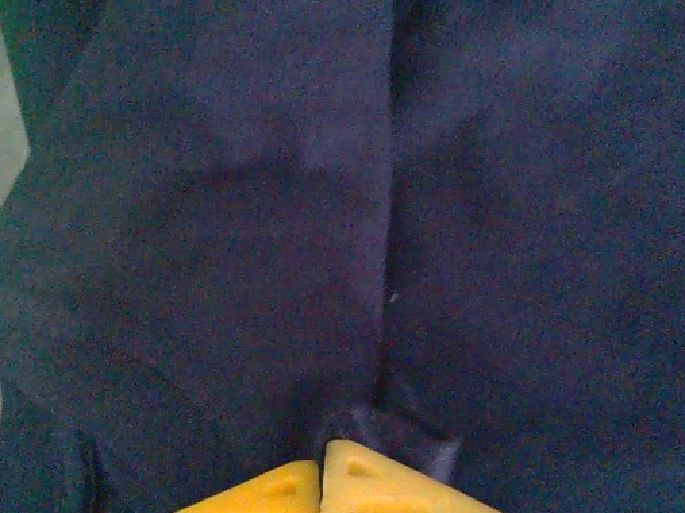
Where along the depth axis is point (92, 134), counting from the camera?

12.9 centimeters

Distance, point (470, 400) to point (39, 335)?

10.8 centimeters

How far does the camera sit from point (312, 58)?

12.4 centimeters

